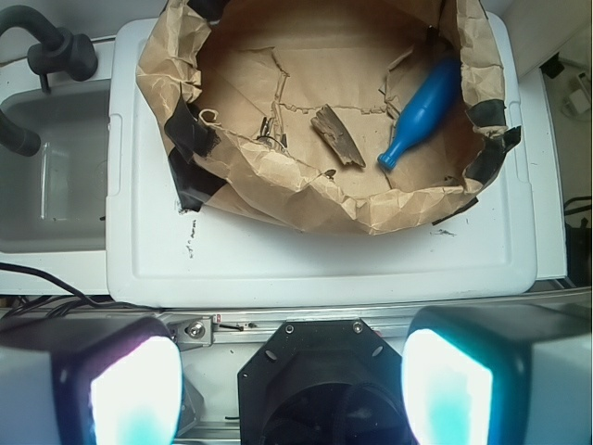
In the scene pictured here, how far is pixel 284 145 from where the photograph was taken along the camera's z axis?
0.281 meters

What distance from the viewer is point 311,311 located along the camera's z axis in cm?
27.1

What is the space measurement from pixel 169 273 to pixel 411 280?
0.717ft

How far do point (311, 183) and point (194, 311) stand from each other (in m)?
0.173

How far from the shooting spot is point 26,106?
31.2 centimetres

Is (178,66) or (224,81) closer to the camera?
(178,66)

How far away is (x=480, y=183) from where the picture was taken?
191 millimetres

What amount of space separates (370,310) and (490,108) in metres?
0.180

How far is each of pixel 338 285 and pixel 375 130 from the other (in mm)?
150

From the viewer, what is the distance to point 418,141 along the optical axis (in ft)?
0.898

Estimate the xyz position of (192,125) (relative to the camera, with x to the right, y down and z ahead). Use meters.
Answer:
(-0.055, -0.062, 0.185)

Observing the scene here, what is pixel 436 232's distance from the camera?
10.82 inches

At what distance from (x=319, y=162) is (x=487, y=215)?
0.165m

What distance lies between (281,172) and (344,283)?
0.440ft

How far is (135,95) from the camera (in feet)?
0.945

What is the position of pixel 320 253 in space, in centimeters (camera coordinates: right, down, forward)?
(3.4, 2.4, 27.4)

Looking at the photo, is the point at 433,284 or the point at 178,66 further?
the point at 433,284

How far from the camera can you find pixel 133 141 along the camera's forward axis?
0.285 metres

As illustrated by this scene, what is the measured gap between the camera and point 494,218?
27.6 cm

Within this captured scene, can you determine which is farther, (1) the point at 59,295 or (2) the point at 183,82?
(1) the point at 59,295

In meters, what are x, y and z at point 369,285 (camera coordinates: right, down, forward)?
(0.078, 0.052, 0.271)
